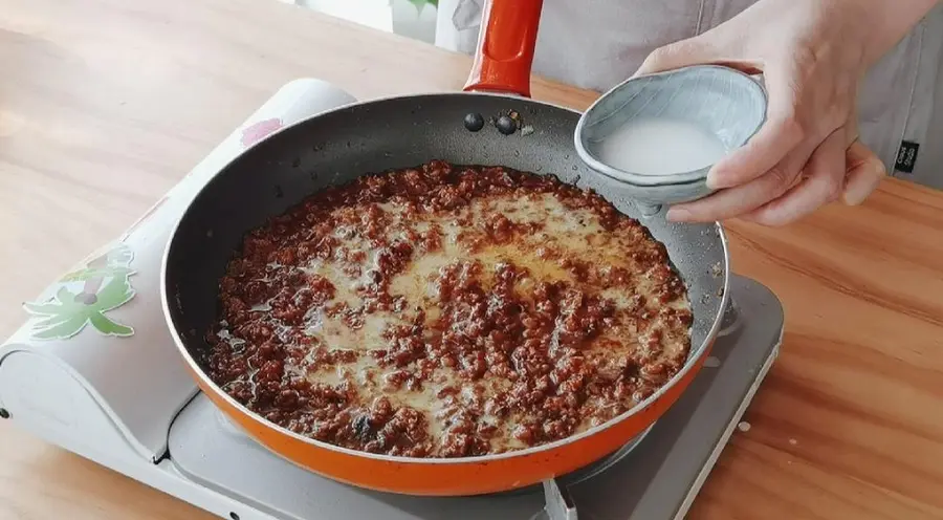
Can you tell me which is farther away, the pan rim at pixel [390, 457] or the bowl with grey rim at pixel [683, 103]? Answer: the bowl with grey rim
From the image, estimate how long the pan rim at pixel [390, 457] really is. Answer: 228 millimetres
